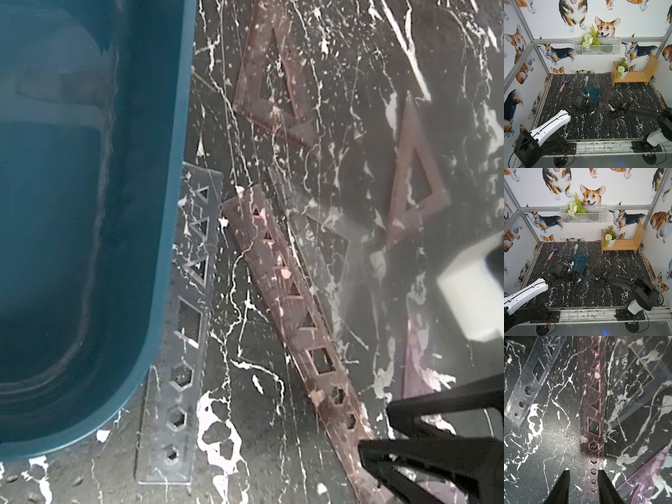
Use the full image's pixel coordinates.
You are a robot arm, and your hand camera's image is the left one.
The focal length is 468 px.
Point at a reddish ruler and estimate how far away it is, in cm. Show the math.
Location: (294, 330)
Opposite edges: (238, 196), (387, 503)
Size in the image = √((387 - 238)² + (503 - 196)²) = 341 px
Real size ≈ 20.7 cm
Distance from the camera = focal length · real size / size in the image = 468 · 20.7 / 341 = 28.4 cm
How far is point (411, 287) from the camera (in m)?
0.334
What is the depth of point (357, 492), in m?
0.293
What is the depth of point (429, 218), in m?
0.351
